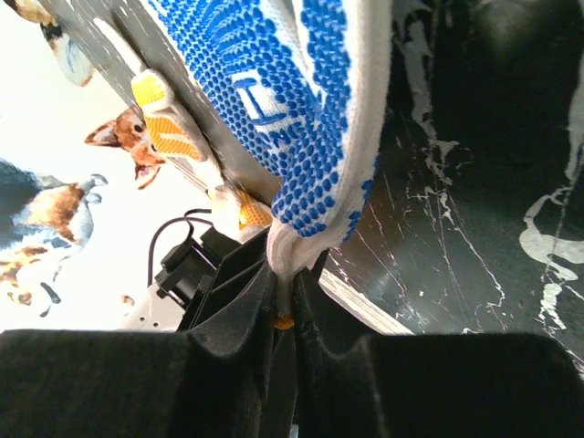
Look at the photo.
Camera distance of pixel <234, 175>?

355 millimetres.

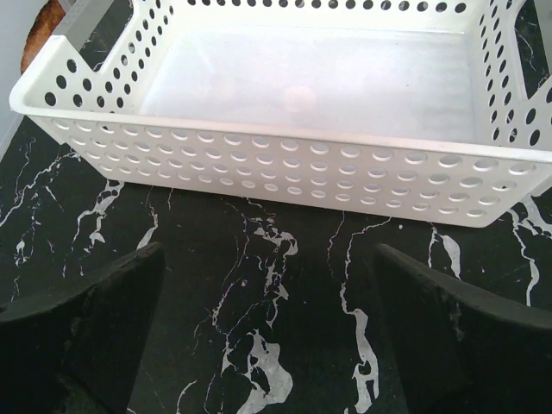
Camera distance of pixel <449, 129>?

243 millimetres.

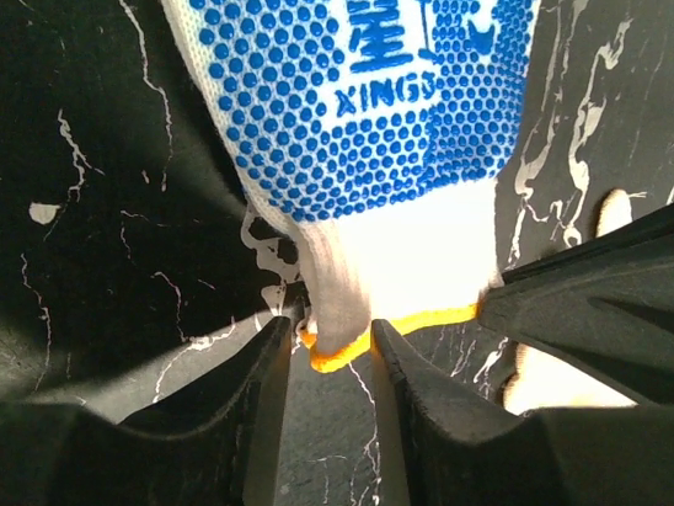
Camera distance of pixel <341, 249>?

138 millimetres.

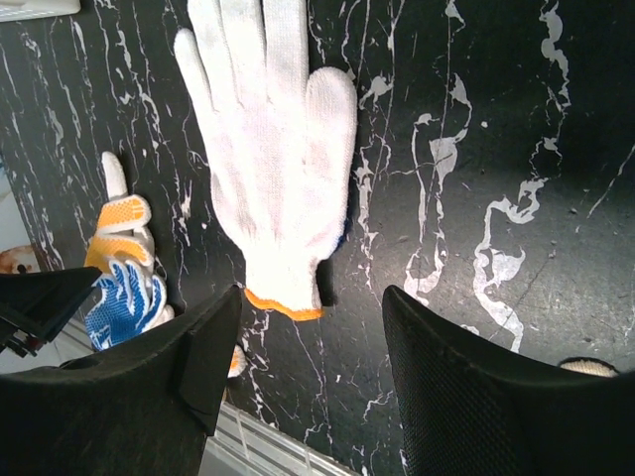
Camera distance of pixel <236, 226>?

282 millimetres.

